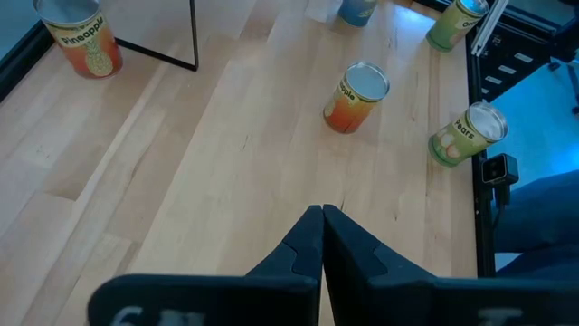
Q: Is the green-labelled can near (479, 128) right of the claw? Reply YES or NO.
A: YES
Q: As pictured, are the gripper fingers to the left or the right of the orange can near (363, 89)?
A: left
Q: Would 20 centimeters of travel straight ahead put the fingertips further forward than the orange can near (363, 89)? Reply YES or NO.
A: NO
